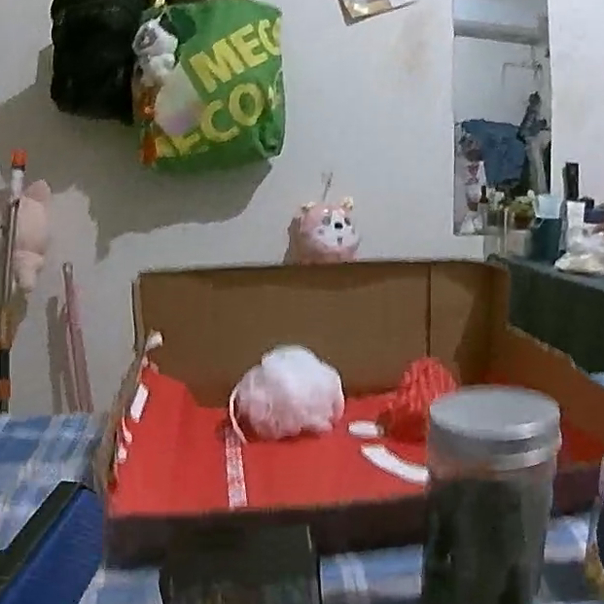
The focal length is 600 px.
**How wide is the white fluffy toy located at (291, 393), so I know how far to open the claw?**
Maybe 10 cm.

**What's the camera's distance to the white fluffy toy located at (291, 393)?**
Estimated at 49 cm.

